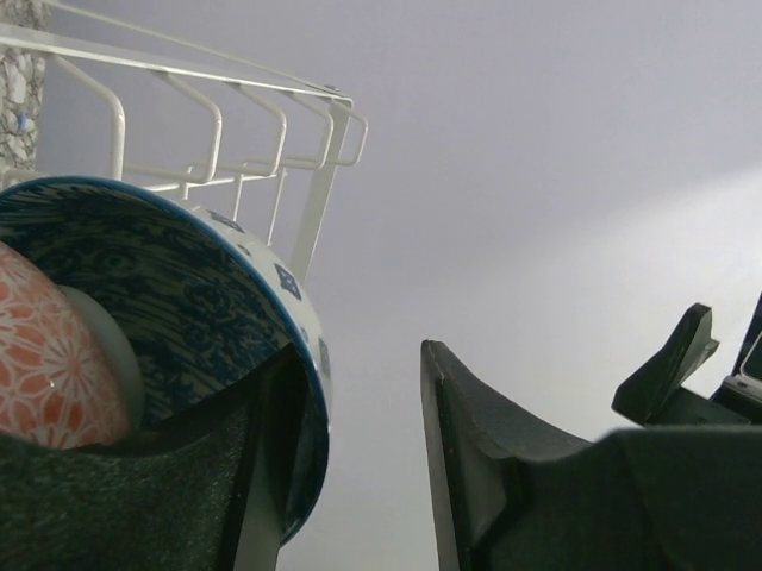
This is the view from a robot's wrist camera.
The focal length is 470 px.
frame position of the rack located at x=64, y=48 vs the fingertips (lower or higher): Higher.
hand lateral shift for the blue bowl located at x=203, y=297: Left 5.8 centimeters.
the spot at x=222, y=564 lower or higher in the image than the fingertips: Lower.
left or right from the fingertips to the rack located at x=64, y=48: Left.
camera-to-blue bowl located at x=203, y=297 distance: 16.8 centimeters.
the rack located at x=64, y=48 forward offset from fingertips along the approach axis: 5.0 centimeters.
